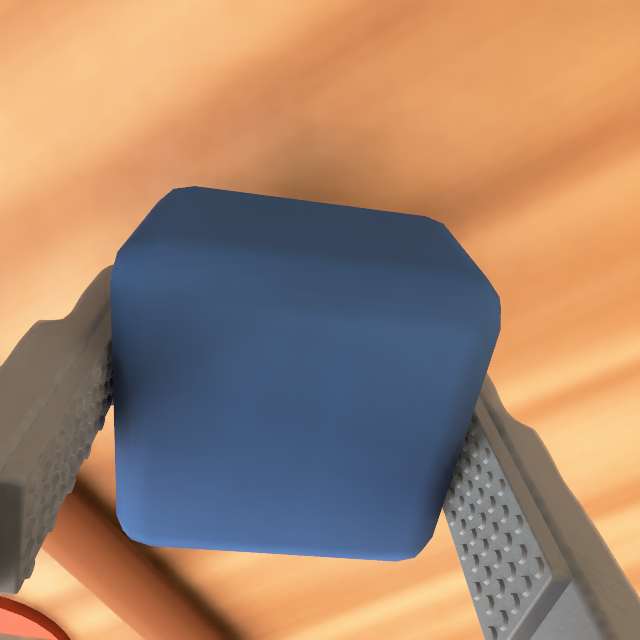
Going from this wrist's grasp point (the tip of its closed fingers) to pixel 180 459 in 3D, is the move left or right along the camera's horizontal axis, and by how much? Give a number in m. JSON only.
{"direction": "left", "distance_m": 0.018}

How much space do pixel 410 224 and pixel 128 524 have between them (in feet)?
0.278

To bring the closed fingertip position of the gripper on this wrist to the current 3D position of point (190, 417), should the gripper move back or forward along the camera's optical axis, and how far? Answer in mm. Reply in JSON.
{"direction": "back", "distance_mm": 47}

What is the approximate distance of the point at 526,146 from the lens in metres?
0.162

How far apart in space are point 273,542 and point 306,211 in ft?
0.226

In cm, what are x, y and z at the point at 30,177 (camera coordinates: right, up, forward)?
(-8.4, 4.1, 16.1)

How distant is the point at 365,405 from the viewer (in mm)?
99

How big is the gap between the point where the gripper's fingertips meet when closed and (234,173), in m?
0.052

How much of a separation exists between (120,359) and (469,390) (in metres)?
0.062

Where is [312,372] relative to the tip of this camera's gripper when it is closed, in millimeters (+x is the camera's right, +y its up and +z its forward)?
(6, -5, -50)

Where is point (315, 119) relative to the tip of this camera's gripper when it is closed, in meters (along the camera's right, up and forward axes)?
(0.006, 0.060, 0.010)

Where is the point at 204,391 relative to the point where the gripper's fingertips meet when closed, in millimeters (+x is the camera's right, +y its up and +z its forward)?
(-12, -9, -49)

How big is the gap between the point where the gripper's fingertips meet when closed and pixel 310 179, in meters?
0.049

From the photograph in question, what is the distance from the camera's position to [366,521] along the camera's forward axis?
0.113 metres

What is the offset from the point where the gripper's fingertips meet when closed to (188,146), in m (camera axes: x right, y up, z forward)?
(-0.030, 0.053, 0.012)

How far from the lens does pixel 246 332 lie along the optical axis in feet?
0.300

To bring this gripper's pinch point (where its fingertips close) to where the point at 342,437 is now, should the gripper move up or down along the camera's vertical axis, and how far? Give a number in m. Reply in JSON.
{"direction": "down", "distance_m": 0.018}

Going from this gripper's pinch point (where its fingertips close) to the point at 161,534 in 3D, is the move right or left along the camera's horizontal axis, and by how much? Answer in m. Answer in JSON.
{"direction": "left", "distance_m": 0.024}

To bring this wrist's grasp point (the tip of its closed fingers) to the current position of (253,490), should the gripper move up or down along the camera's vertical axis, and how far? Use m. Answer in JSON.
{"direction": "down", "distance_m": 0.029}

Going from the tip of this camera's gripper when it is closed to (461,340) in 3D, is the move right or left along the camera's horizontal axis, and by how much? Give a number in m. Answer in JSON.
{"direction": "right", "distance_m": 0.032}
